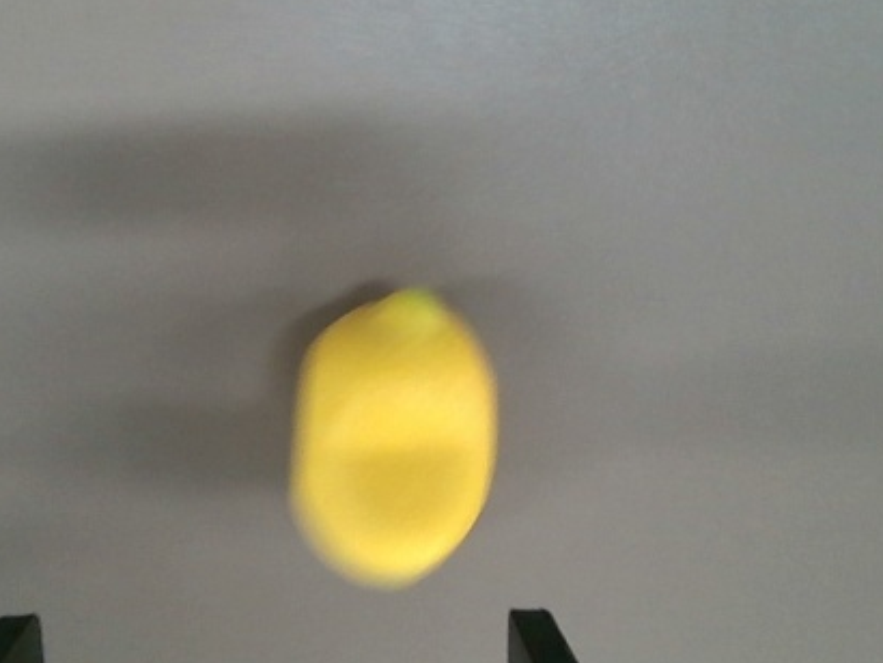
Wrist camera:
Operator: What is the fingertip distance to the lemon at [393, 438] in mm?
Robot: 80 millimeters
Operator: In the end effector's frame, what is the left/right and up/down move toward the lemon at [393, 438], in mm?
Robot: right: 29 millimeters, then up: 20 millimeters
